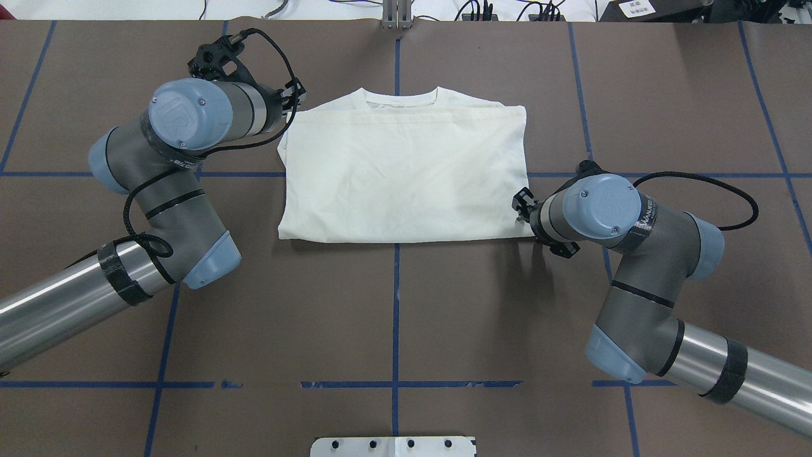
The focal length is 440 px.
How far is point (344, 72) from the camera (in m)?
0.99
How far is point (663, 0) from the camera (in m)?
1.14
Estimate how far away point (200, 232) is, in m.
0.55
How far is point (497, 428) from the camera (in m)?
0.73
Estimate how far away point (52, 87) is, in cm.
97.0
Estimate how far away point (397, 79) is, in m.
0.98
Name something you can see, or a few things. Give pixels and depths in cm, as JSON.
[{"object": "aluminium frame post", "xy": [396, 14], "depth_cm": 99.3}]
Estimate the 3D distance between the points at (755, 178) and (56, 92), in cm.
148.3
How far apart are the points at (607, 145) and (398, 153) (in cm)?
43.9
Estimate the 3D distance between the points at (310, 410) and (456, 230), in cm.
40.7
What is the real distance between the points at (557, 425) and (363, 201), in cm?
52.1
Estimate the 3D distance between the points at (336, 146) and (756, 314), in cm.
85.8
